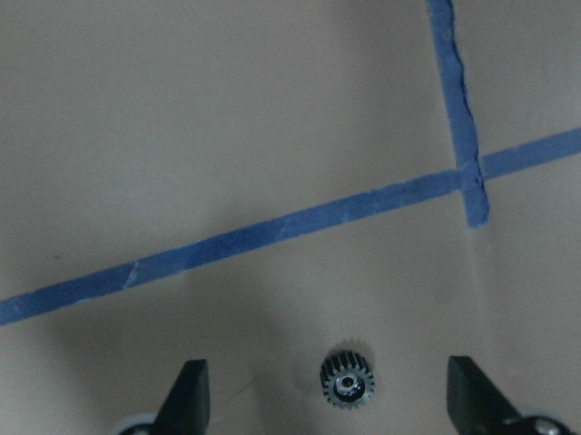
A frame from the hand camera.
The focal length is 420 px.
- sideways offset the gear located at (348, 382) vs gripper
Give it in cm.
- right 1.1 centimeters
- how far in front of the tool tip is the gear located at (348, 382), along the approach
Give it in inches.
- 0.6 inches
